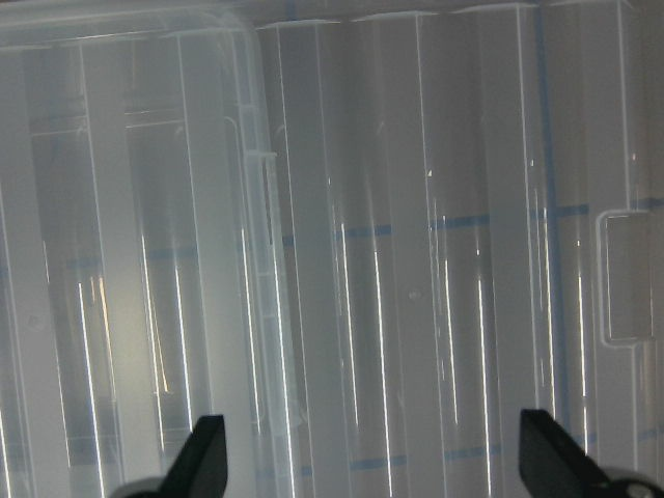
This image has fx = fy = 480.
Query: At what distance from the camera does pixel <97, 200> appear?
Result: About 18.7 in.
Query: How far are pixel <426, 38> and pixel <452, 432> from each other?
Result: About 15.7 in.
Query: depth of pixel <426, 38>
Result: About 18.6 in.
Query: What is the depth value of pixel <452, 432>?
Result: About 19.7 in.
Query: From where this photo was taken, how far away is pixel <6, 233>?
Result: About 18.8 in.
